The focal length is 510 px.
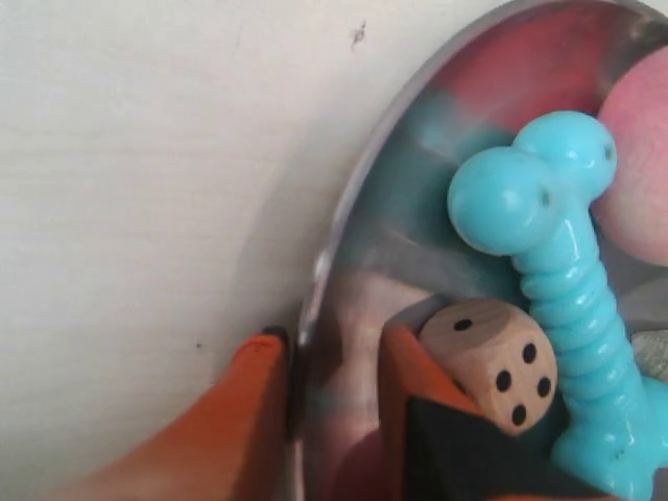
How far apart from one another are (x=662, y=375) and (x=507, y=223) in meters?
0.104

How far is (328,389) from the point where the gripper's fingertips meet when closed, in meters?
0.013

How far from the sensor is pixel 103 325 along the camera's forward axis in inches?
4.65

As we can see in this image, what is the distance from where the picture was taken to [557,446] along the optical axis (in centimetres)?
16.9

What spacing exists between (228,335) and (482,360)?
0.213ft

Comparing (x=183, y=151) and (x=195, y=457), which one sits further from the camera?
(x=183, y=151)

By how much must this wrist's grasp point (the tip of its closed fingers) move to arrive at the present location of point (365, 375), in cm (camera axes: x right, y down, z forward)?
(0.7, 0.7, 1.6)

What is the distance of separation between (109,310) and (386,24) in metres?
0.106

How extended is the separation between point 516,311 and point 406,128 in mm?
59

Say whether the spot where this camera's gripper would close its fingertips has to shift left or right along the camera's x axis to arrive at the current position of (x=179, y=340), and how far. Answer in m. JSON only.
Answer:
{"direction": "left", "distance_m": 0.039}

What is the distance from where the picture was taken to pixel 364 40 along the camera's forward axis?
0.477ft

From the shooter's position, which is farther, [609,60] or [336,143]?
[609,60]

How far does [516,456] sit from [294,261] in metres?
0.082

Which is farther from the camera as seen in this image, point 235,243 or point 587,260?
point 587,260

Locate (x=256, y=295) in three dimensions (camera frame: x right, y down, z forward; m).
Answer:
(-0.020, 0.018, 0.136)

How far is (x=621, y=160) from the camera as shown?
0.531 ft

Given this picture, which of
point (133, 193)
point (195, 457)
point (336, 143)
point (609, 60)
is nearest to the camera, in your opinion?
point (195, 457)

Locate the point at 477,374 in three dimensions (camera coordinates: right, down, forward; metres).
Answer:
(0.036, 0.036, 0.128)

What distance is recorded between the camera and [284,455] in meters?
0.120

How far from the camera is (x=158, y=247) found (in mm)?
122

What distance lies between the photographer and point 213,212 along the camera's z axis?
128mm

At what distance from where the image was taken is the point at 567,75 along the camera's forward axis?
0.164 meters

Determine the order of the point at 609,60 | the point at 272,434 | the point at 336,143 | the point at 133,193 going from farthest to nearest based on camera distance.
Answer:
the point at 609,60, the point at 336,143, the point at 133,193, the point at 272,434

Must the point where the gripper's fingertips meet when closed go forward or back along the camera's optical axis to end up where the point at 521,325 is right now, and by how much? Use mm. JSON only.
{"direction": "forward", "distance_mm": 21}

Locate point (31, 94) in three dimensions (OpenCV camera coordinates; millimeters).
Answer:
(-62, -28, 108)

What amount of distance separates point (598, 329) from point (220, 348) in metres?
0.111

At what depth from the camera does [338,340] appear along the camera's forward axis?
0.130 meters
